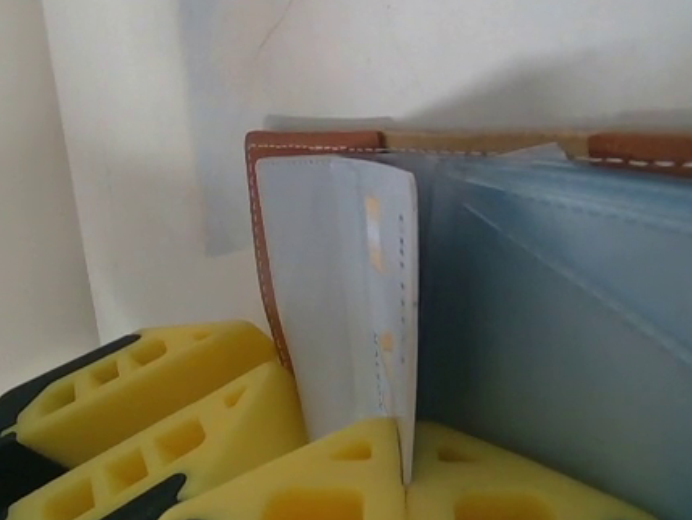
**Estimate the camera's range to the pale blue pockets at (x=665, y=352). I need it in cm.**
Approximately 6cm

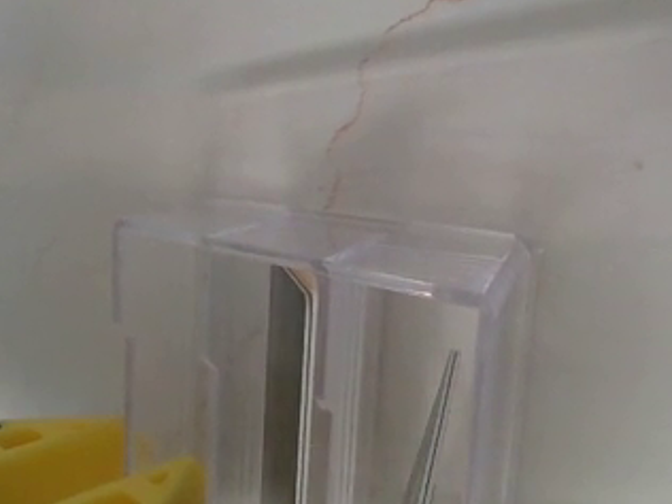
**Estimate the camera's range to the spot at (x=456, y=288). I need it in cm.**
Approximately 18cm

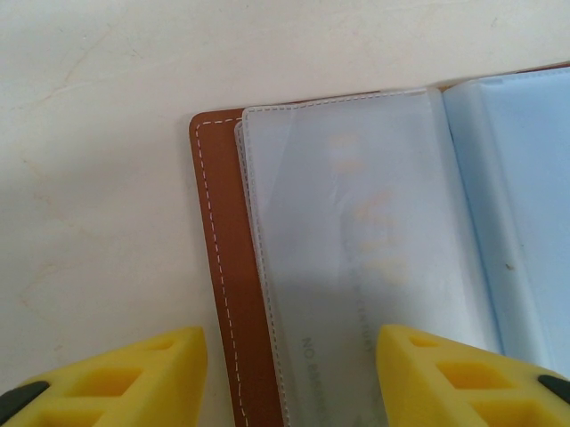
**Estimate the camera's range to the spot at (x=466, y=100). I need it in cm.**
Approximately 10cm

